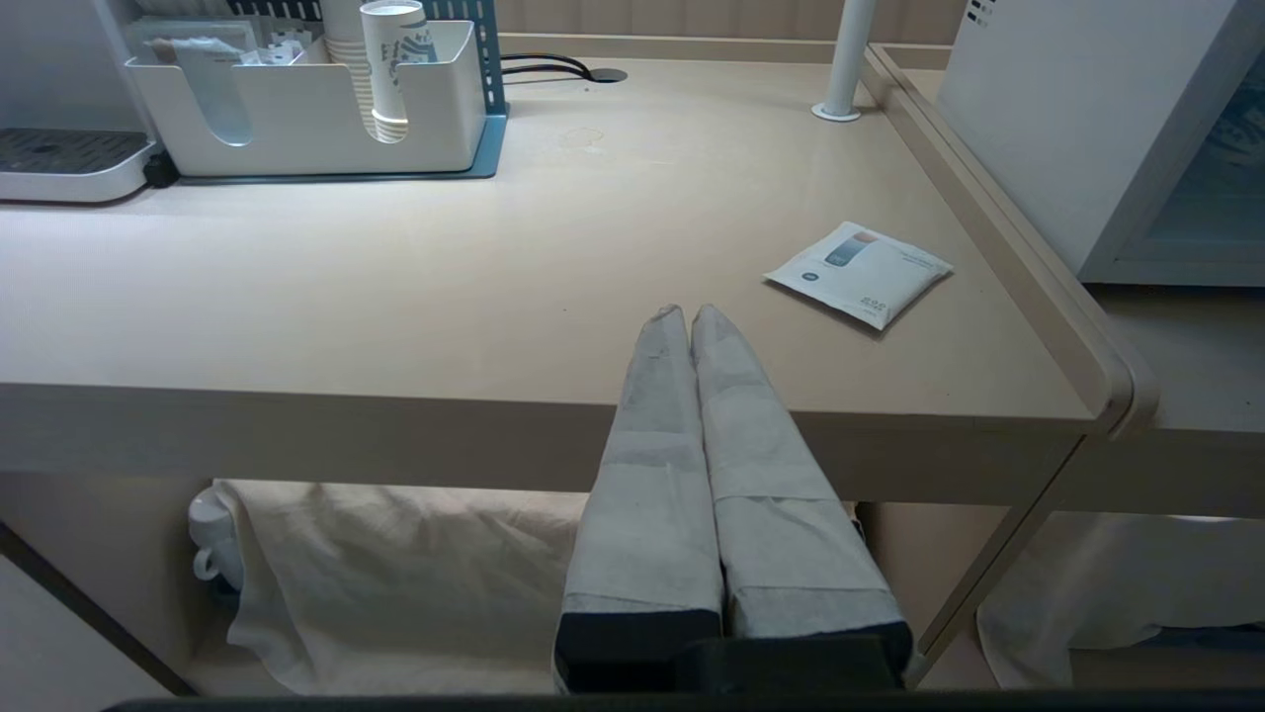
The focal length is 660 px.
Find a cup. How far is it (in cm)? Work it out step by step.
Pixel: (401, 41)
Opposite edges: (369, 62), (435, 53)
Size in pixels = √((435 - 369)² + (62 - 53)²) = 67 px
True size ≈ 5.7 cm
Distance from the camera = focal length × true size / size in pixels = 660 × 5.7 / 67 = 56.1 cm
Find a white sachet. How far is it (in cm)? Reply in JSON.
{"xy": [863, 273], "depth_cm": 51.1}
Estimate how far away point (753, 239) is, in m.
0.559
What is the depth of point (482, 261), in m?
0.526
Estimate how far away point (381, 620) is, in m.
0.779
